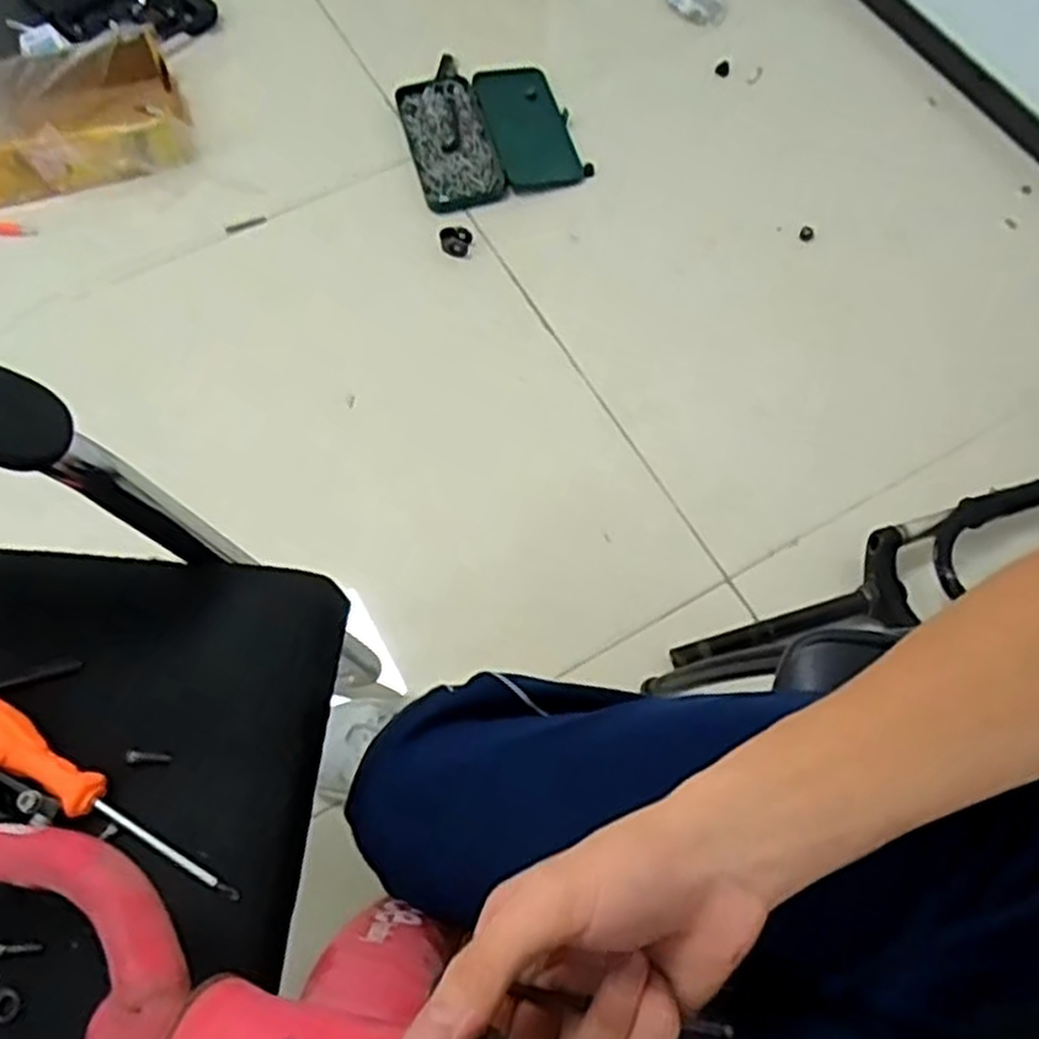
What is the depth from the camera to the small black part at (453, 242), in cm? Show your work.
Edge pixels: (439, 241), (473, 241)
True span across the view ≈ 4.8 cm
Span in pixels = 473 - 439 = 34 px
Focal length ≈ 850 px
Depth = focal length · true span / span in pixels = 850 · 4.8 / 34 = 120.0 cm
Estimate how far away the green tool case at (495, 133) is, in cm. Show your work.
Edge pixels: (412, 160), (566, 112)
True span across the view ≈ 24.9 cm
Span in pixels = √((566 - 412)² + (160 - 112)²) = 161 px
Depth = focal length · true span / span in pixels = 850 · 24.9 / 161 = 131.5 cm
